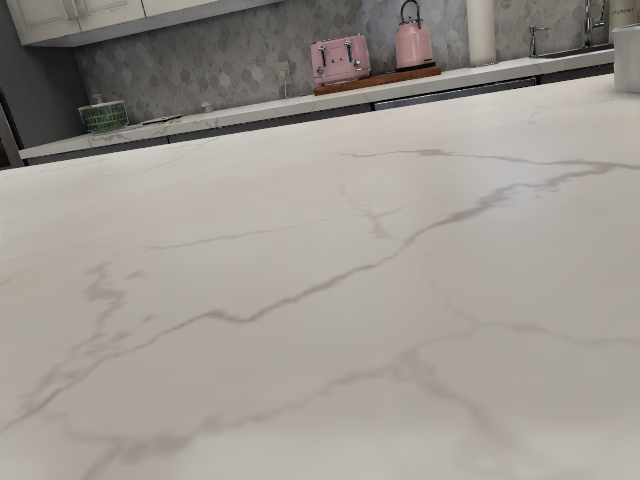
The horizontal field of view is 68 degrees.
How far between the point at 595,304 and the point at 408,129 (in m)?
0.51

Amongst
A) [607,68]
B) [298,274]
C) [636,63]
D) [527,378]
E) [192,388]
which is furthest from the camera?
[607,68]

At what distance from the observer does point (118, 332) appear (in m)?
0.21

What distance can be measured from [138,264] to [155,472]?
191 mm

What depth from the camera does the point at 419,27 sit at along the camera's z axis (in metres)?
2.18

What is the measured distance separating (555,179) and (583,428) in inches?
9.33

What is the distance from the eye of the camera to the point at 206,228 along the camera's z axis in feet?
1.16

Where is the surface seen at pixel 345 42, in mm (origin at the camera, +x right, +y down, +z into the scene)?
(119, -918, 2199)

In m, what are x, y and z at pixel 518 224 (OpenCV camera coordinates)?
(0.107, -0.008, 0.254)

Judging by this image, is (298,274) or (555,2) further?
(555,2)

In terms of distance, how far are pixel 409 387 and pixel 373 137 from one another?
0.52m

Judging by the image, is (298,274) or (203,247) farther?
(203,247)

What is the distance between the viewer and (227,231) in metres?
0.34

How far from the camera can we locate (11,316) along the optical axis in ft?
0.84

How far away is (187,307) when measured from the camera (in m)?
0.23

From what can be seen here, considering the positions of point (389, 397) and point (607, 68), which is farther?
point (607, 68)

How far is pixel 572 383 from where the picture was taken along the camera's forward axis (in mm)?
135

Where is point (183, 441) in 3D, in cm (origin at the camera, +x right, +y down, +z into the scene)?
(-4.0, 6.0, 14.0)

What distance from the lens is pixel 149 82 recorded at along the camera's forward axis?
2.69 metres

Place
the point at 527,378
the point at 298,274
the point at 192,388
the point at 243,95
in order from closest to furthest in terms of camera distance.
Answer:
the point at 527,378 < the point at 192,388 < the point at 298,274 < the point at 243,95

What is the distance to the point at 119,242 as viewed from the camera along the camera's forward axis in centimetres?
35.8

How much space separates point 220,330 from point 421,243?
11.6 centimetres

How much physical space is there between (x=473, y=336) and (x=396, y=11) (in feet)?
8.18
